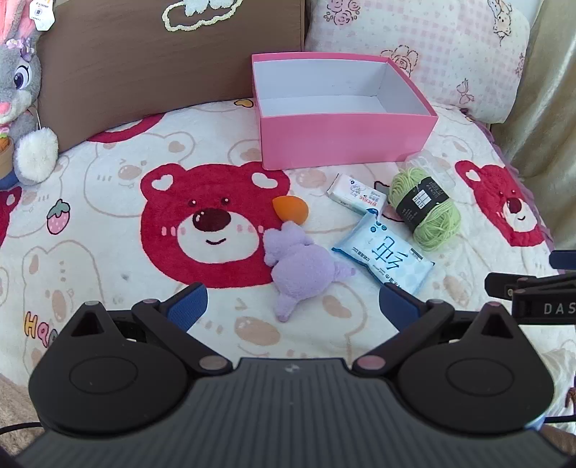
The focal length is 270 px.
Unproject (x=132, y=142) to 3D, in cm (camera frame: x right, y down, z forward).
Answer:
(-31.5, -16.4, 45.4)

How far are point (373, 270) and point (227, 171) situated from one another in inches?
10.66

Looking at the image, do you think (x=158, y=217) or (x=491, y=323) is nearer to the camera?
(x=491, y=323)

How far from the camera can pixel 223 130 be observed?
47.4cm

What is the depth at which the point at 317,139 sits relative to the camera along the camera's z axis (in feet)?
1.261

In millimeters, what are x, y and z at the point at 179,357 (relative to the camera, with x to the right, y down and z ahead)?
(-34, 40, 70)

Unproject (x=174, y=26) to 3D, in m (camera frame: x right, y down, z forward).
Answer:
(-0.216, -0.369, 0.366)

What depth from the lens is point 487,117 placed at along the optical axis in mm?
592

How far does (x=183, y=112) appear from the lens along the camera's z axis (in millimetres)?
500

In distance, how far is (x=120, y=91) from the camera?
430mm

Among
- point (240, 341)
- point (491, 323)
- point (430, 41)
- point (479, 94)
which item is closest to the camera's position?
point (491, 323)

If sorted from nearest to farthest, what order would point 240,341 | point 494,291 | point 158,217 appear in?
1. point 494,291
2. point 240,341
3. point 158,217

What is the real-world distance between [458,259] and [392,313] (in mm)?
303

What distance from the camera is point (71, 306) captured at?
276 mm

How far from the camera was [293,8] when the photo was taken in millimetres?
383

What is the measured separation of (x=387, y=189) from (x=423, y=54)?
36.1 cm

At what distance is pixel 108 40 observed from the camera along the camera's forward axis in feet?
1.103

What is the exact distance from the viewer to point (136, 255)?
1.093 feet

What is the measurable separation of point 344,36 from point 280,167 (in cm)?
31.9

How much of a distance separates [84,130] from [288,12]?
19.43 inches

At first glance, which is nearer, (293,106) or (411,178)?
(411,178)

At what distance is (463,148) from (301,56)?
0.396 m
